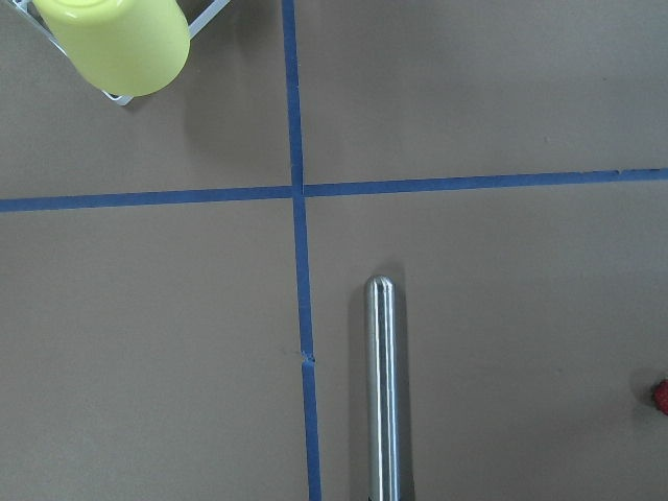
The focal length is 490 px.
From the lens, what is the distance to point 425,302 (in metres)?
0.395

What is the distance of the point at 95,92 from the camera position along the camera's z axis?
38.4cm

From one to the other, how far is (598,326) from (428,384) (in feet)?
0.491

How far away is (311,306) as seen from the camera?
0.391 meters

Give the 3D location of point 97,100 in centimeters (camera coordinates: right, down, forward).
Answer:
(-18.8, -12.1, 38.4)

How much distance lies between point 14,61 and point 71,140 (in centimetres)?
7.7

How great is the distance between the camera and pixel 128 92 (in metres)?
0.308

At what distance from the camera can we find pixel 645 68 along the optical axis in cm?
40.3

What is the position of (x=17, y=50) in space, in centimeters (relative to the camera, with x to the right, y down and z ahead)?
(-25.1, -16.0, 38.1)

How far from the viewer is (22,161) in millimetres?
382

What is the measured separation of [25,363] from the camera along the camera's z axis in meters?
0.382

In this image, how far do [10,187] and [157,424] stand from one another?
220mm

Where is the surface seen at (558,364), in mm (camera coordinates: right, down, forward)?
(185, 92, 400)

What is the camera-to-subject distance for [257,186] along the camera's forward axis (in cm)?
38.9

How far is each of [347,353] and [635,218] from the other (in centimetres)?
26.4

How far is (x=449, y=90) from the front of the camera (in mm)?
396

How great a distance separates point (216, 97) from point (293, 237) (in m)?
0.127

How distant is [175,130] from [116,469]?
0.273 meters
